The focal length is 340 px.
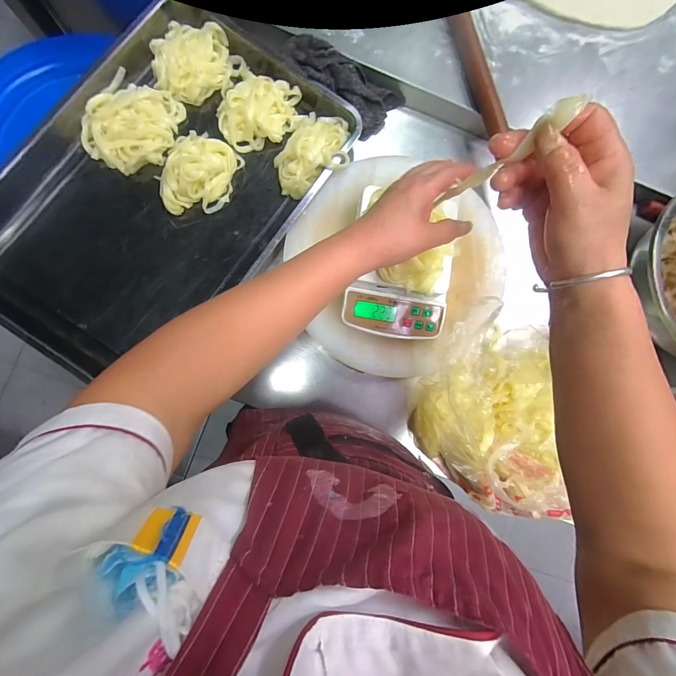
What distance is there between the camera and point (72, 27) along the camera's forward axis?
789mm

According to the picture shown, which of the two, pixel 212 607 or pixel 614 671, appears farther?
pixel 614 671

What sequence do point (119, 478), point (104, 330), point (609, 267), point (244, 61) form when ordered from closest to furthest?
1. point (119, 478)
2. point (609, 267)
3. point (104, 330)
4. point (244, 61)

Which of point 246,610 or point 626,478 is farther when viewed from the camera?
point 626,478

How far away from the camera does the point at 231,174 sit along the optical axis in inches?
21.99

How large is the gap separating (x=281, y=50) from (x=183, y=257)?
36.8 cm

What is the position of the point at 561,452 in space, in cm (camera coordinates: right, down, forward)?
(19.3, 9.9, 29.5)

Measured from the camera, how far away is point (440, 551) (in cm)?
19.4

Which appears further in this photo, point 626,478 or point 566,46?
point 566,46

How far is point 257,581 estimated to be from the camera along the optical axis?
16.6 cm

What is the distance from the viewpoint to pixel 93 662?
11.6 centimetres

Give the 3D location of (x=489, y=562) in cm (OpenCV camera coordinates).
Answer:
(9.0, 13.3, 20.3)

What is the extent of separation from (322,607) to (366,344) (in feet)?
1.289

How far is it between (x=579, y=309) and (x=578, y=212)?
7.1cm

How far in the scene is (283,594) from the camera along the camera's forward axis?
169mm

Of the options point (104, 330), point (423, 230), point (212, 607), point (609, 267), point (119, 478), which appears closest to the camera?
point (212, 607)

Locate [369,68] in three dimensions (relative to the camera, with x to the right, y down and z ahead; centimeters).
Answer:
(5.3, -45.4, 57.5)

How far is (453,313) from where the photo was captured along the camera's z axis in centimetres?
55.7

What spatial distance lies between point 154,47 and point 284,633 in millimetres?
763

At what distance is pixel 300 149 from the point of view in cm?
53.9

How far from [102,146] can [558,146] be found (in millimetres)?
623

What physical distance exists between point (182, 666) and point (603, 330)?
30.6 centimetres

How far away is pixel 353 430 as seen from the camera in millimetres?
412
